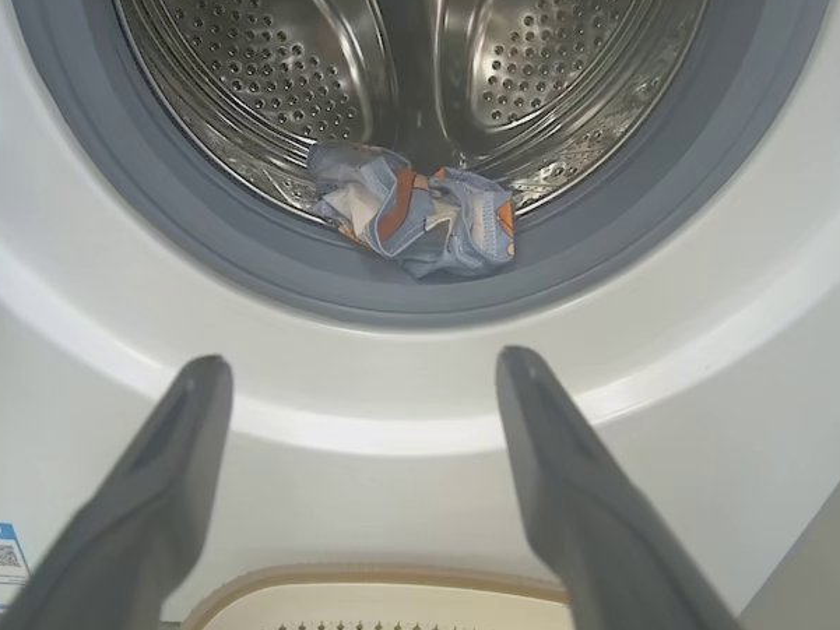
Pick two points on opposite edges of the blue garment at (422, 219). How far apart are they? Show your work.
Physical size ≈ 10.0 cm
Endpoints: (320, 192), (513, 243)
Size in the image = √((513 - 320)² + (243 - 192)²) = 200 px
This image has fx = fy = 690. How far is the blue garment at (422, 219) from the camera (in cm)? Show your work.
Distance = focal length · physical size / size in the image = 690 · 10.0 / 200 = 34.5 cm
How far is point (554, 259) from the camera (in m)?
0.337
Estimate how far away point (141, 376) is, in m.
0.356
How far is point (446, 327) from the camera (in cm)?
36.2
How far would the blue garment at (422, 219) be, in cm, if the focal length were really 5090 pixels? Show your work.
Distance = focal length · physical size / size in the image = 5090 · 10.0 / 200 = 254.5 cm
